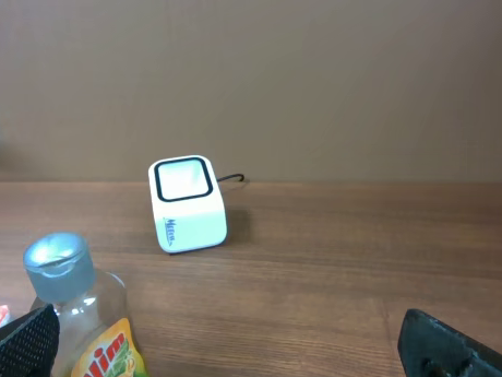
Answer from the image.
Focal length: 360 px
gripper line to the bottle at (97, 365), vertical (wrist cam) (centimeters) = 9.1 down
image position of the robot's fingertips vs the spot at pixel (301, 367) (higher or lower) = higher
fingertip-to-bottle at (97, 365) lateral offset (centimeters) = 7.1 left
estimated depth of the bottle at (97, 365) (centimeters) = 18.9
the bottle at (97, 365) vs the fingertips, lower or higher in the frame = lower
